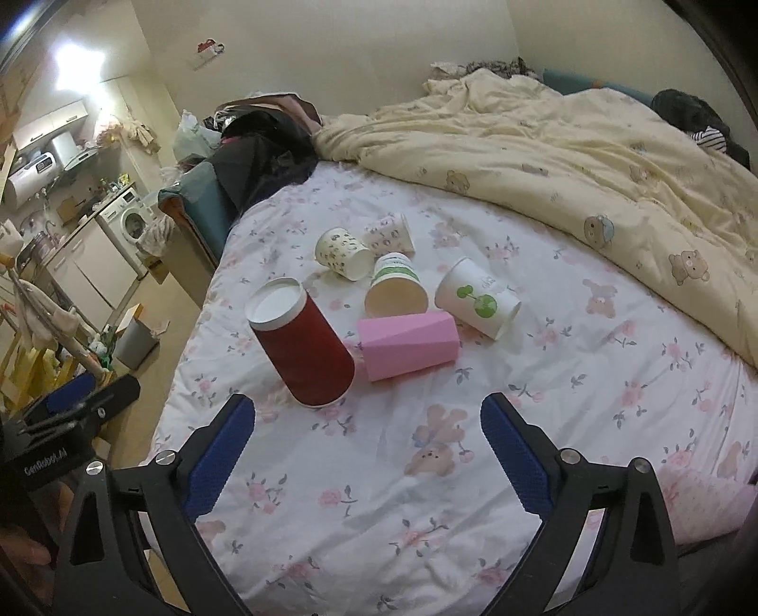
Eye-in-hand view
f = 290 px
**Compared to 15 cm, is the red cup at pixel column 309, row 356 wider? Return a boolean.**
false

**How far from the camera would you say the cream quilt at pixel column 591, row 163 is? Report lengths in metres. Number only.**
0.39

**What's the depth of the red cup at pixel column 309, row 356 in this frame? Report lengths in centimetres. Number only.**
26

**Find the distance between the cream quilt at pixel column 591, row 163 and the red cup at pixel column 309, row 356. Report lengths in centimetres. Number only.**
61

